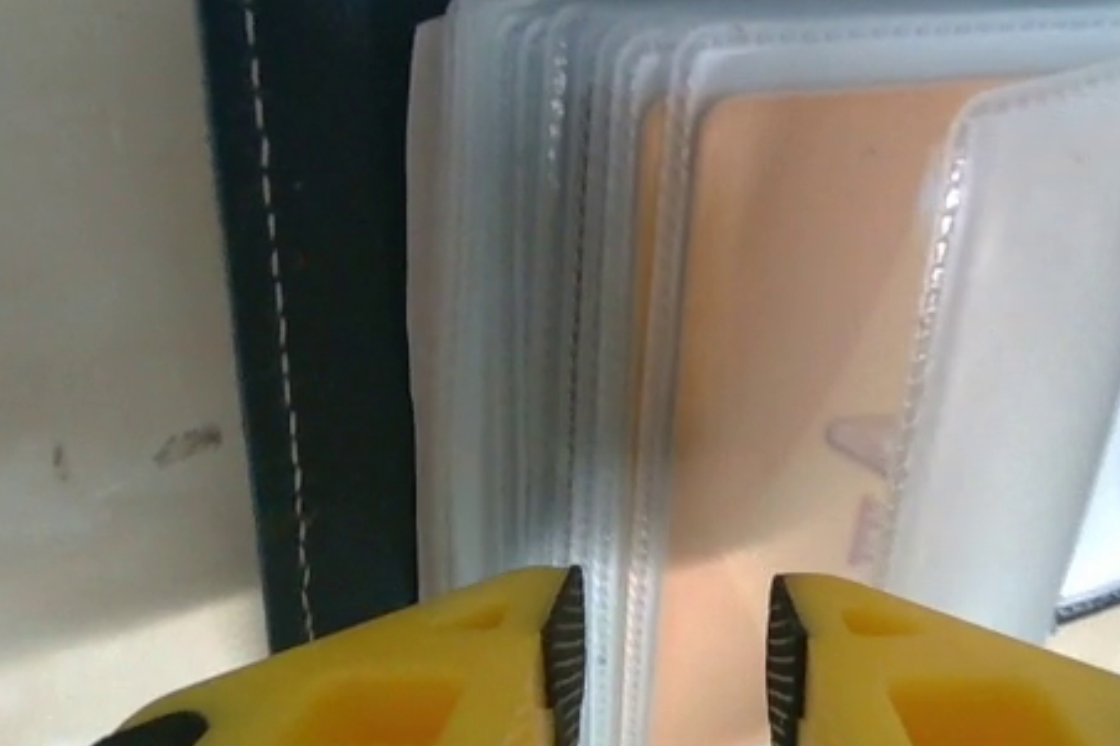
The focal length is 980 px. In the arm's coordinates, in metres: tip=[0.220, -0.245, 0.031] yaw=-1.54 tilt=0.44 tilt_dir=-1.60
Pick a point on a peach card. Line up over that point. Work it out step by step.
Peach card: at (799, 405)
Where the gripper would land: (657, 581)
Offset right in the picture ~ 0.016 m
Offset up in the picture ~ 0.018 m
Picture right, in the arm's axes = (cos(yaw), sin(yaw)) = (cos(-1.54), sin(-1.54)) = (0.031, -1.000)
Picture up, in the arm's axes = (-sin(yaw), cos(yaw)) = (1.000, 0.031)
Move = offset right * picture right + offset up * picture up = 0.016 * (0.031, -1.000) + 0.018 * (1.000, 0.031) = (0.018, -0.015) m
Goal = tip + move = (0.220, -0.245) + (0.018, -0.015) = (0.238, -0.260) m
Length of the move = sqrt(0.018**2 + (-0.015)**2) = 0.023 m
Lined up before moving (within 0.02 m)? 0.023 >= 0.02, so no
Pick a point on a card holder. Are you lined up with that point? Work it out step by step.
Card holder: at (325, 278)
Where the gripper would land: (657, 581)
Offset right in the picture ~ -0.025 m
Offset up in the picture ~ 0.035 m
Picture right, in the arm's axes = (cos(yaw), sin(yaw)) = (cos(-1.54), sin(-1.54)) = (0.031, -1.000)
Picture up, in the arm's axes = (-sin(yaw), cos(yaw)) = (1.000, 0.031)
Move = offset right * picture right + offset up * picture up = -0.025 * (0.031, -1.000) + 0.035 * (1.000, 0.031) = (0.034, 0.026) m
Goal = tip + move = (0.220, -0.245) + (0.034, 0.026) = (0.254, -0.219) m
Length of the move = sqrt(0.034**2 + 0.026**2) = 0.043 m
Lined up (within 0.02 m)? 0.043 >= 0.02, so no
